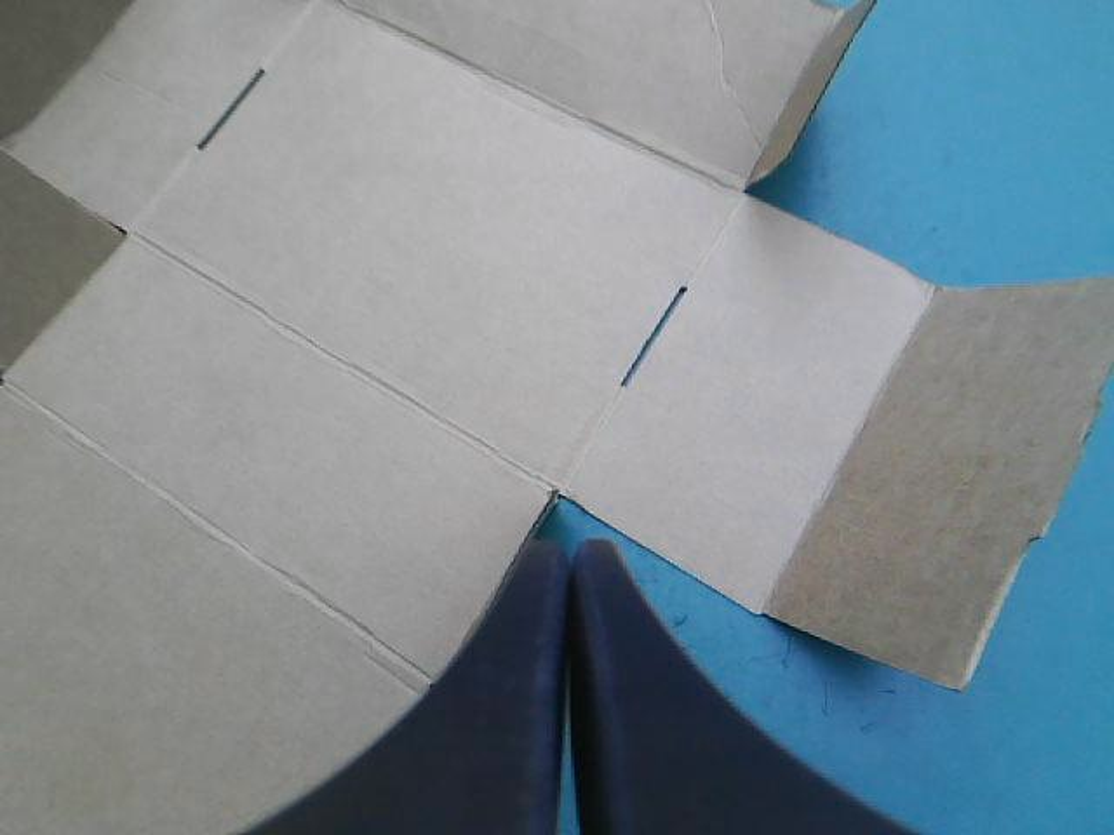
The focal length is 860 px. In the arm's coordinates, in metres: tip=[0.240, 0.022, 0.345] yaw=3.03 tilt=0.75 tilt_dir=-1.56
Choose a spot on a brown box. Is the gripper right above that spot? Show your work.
Brown box: pixel (436, 261)
Where the gripper would land: (621, 682)
Error right in the image: about -0.094 m
Error up in the image: about 0.207 m
Image right, in the arm's axes = (cos(yaw), sin(yaw)) = (cos(3.03), sin(3.03)) = (-0.994, 0.111)
Image up, in the arm's axes = (-sin(yaw), cos(yaw)) = (-0.111, -0.994)
Move = error right * image right + error up * image up = -0.094 * (-0.994, 0.111) + 0.207 * (-0.111, -0.994) = (0.070, -0.216) m
Target = tip + move = (0.240, 0.022) + (0.070, -0.216) = (0.310, -0.194) m
Distance to move = sqrt(0.070^2 + (-0.216)^2) = 0.227 m
Lined up (within 0.02 m)? 0.227 >= 0.02, so no
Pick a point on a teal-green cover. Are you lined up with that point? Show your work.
Teal-green cover: pixel (1010, 157)
Where the gripper would land: (621, 682)
Error right in the image: about 0.200 m
Error up in the image: about 0.253 m
Image right, in the arm's axes = (cos(yaw), sin(yaw)) = (cos(3.03), sin(3.03)) = (-0.994, 0.111)
Image up, in the arm's axes = (-sin(yaw), cos(yaw)) = (-0.111, -0.994)
Move = error right * image right + error up * image up = 0.200 * (-0.994, 0.111) + 0.253 * (-0.111, -0.994) = (-0.227, -0.229) m
Target = tip + move = (0.240, 0.022) + (-0.227, -0.229) = (0.013, -0.207) m
Distance to move = sqrt((-0.227)^2 + (-0.229)^2) = 0.322 m
Lined up (within 0.02 m)? 0.322 >= 0.02, so no
